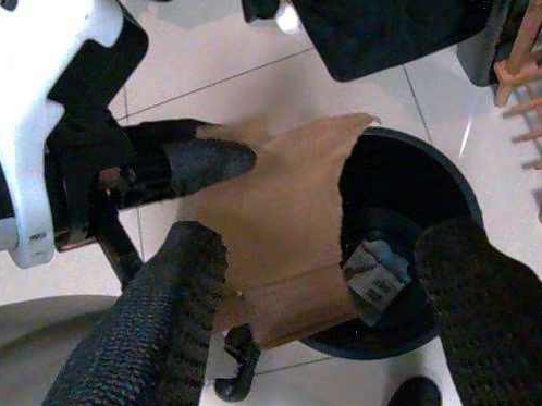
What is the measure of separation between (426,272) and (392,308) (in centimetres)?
54.7

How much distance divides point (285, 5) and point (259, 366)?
0.629 m

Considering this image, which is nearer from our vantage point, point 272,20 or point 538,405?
point 538,405

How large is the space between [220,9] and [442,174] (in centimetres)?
61.6

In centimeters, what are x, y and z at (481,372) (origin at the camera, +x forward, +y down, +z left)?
(7.1, 2.8, -3.5)

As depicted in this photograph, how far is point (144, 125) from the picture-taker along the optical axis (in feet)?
0.684

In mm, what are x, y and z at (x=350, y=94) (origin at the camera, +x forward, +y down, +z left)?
(745, -185, -136)

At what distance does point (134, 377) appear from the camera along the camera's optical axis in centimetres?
5.9

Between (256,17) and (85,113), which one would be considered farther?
(256,17)

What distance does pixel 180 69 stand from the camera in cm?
87.6

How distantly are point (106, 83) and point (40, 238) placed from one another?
60 mm

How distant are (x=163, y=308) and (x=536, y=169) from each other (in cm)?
63.2

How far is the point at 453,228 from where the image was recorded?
0.298 feet

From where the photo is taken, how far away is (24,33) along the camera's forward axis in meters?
0.128

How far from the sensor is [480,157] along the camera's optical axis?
659 millimetres

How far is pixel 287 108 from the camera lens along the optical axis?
30.60 inches

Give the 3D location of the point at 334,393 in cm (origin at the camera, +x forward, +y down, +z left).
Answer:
(62.8, 27.4, -9.2)

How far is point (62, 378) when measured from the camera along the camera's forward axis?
0.062 metres

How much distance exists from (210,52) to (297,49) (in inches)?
6.98

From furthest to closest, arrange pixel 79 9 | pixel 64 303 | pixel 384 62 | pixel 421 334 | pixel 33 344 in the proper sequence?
pixel 384 62 → pixel 421 334 → pixel 64 303 → pixel 33 344 → pixel 79 9

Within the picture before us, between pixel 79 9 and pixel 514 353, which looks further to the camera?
pixel 79 9

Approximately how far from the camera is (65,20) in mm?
121

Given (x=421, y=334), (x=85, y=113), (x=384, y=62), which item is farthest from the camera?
(x=384, y=62)
